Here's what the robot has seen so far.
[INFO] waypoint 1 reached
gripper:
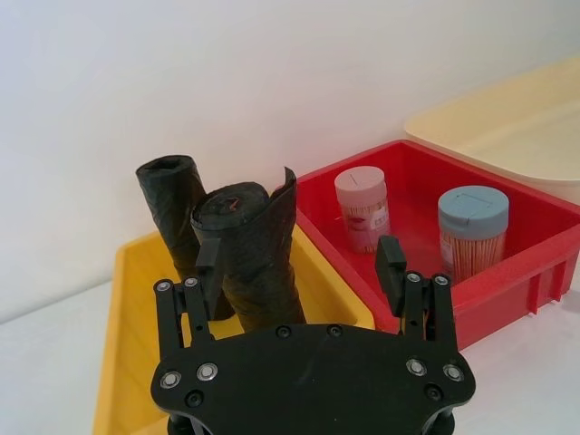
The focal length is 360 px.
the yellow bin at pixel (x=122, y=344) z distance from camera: 27.8 cm
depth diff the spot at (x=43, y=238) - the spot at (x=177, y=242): 9.0 cm
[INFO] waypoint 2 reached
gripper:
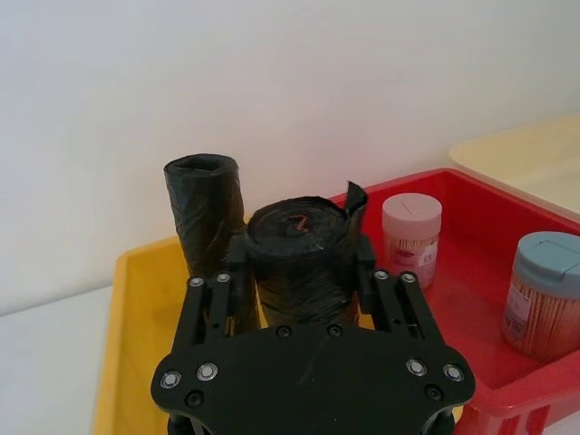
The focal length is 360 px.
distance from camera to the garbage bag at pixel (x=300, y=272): 15.4 cm
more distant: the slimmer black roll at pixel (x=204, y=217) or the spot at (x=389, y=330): The slimmer black roll at pixel (x=204, y=217)
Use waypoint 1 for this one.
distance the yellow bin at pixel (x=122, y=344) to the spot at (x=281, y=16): 37.4 cm
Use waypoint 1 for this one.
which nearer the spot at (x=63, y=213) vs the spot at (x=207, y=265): The spot at (x=207, y=265)
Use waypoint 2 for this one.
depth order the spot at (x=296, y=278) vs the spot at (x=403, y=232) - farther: The spot at (x=403, y=232)
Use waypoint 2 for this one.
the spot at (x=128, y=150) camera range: 33.5 cm
